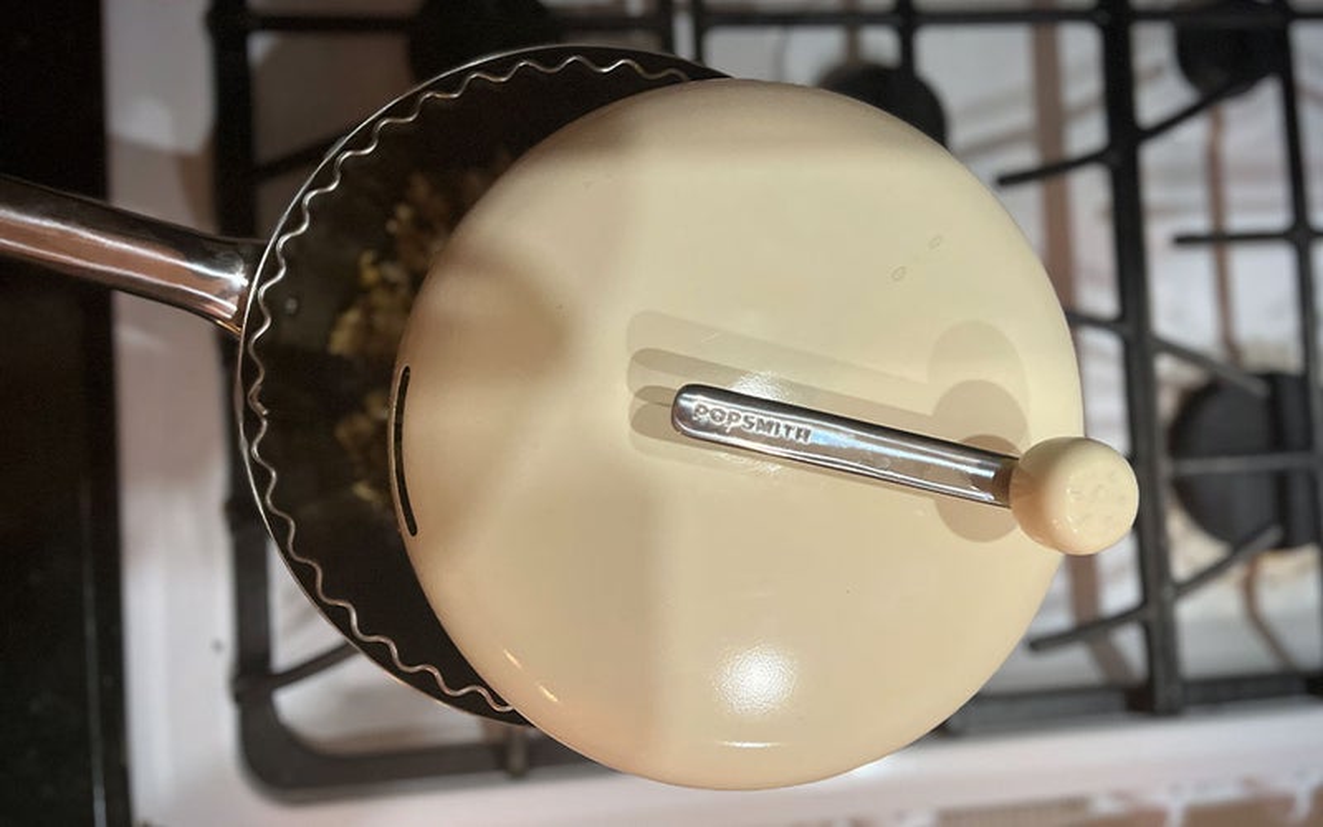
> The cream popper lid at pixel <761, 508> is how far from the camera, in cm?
approx. 52.6 cm
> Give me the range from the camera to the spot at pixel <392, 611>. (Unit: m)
approx. 0.646 m
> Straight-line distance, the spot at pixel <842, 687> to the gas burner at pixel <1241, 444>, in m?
approx. 0.380 m
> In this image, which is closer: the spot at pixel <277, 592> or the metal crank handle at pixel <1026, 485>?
the metal crank handle at pixel <1026, 485>
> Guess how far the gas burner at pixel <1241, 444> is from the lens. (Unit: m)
approx. 0.824 m
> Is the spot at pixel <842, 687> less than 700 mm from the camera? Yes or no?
yes
